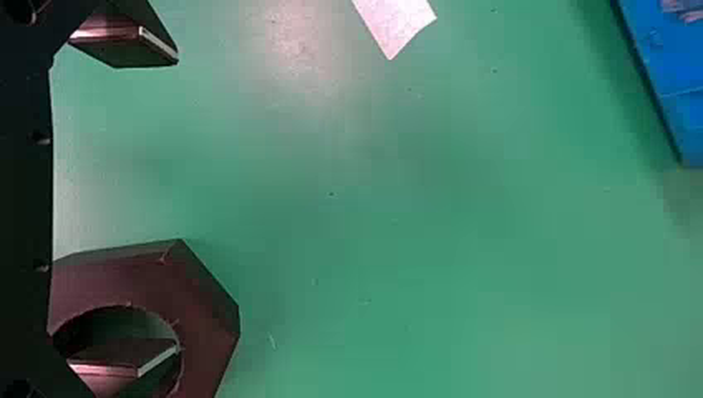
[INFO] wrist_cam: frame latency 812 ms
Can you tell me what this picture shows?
It shows a green surface with a dark hexagonal nut-shaped piece at the lower left, a pale patch at the top and part of a blue object at the upper right.
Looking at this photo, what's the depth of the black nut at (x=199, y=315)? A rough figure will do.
about 16 cm
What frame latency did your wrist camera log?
812 ms
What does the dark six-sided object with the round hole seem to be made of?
It seems to be made of dark plastic.
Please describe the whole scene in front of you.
You are looking at a mostly bare green surface, with dark gripper parts along the left edge. A dark hexagonal piece with a round hole sits at the lower left, and one of the gripper's fingertips shows through the hole. A pale, straight-edged piece is cut off by the top edge, and part of a blue object shows at the upper right.
